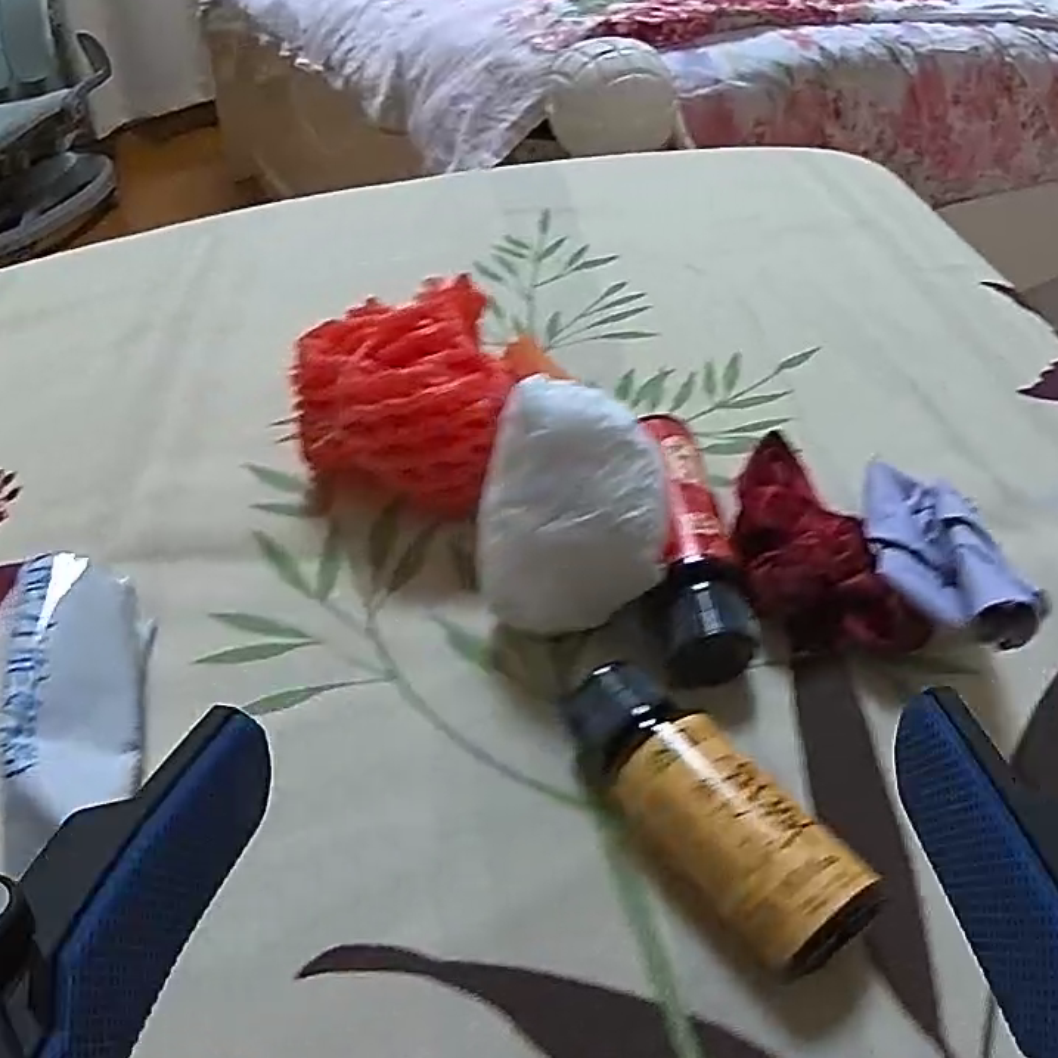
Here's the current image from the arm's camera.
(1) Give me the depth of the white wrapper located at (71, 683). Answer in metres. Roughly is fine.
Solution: 0.17 m
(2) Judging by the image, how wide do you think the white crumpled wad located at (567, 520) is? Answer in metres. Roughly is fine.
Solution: 0.04 m
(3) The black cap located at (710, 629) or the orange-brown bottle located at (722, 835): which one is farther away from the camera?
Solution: the black cap
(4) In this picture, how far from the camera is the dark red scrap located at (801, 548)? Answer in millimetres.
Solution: 203 mm
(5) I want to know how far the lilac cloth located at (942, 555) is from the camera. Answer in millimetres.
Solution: 191 mm
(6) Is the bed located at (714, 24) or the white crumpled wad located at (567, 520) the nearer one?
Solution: the white crumpled wad
